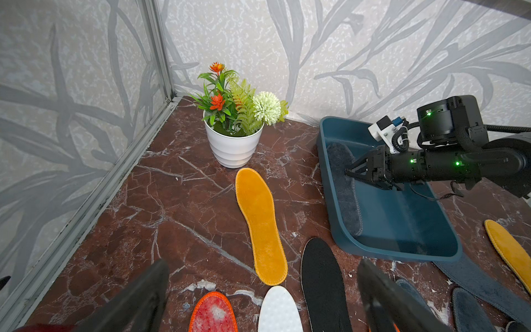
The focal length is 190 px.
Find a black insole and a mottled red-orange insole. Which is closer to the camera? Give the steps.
Black insole: pixel (321, 279), depth: about 33.4 cm
Mottled red-orange insole: pixel (213, 316), depth: about 27.8 cm
Compare the depths: 27.8 < 33.4
Closer to the camera: mottled red-orange insole
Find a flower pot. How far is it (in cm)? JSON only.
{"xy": [233, 150], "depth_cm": 38.4}
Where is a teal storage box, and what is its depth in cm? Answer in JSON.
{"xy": [408, 230], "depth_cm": 43.1}
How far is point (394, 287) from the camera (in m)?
0.073
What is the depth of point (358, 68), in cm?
51.7
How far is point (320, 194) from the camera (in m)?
0.453
